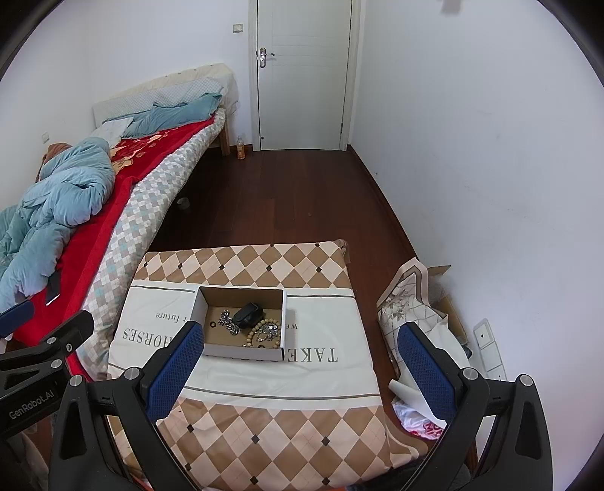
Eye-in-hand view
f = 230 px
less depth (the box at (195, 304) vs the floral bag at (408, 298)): The box.
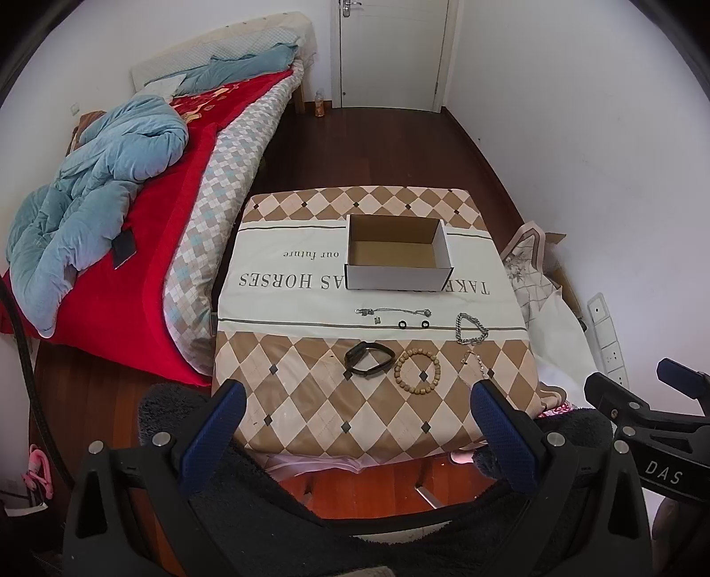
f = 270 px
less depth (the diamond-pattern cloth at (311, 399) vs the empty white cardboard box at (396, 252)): The diamond-pattern cloth.
